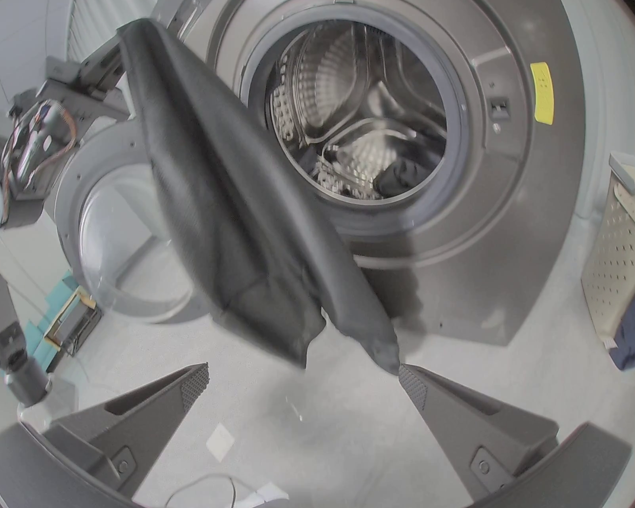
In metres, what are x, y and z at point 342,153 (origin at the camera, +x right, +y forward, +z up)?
(0.078, 0.578, 0.298)

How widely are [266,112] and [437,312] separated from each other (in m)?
0.51

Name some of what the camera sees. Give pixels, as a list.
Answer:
- dark grey garment [243, 219]

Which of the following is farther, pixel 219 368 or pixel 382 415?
pixel 219 368

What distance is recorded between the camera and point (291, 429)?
0.40 m

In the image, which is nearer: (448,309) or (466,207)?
(466,207)

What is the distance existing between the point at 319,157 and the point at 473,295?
1.799 ft

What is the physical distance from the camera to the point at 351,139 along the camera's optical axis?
53.2cm

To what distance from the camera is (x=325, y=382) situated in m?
0.47

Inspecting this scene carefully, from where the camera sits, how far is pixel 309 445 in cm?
35.6

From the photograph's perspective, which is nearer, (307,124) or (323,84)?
(323,84)

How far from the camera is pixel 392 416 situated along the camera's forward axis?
353mm

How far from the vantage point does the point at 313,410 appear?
1.377ft

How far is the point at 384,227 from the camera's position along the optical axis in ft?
1.05

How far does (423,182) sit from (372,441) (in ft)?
1.66

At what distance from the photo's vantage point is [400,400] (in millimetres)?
374

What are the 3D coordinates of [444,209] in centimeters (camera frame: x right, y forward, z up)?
(16.8, 24.8, 6.0)

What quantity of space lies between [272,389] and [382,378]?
0.979ft
